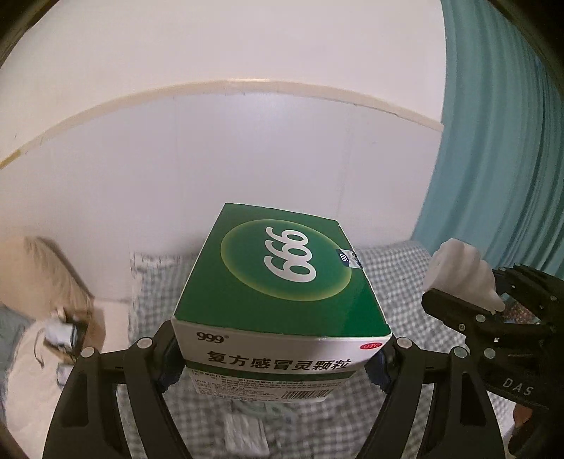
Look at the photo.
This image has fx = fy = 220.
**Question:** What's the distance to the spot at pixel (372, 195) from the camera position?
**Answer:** 52.6 cm

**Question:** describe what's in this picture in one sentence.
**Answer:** a black gripper holds a green and white 999 medicine box above a bed with checked bedding, with a white wall behind it and a blue-green curtain on the right.

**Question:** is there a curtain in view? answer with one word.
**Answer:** yes

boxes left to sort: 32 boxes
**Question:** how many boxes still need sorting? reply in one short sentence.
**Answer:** there are 32 boxes left to sort.

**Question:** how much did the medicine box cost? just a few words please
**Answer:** can't tell from the photo

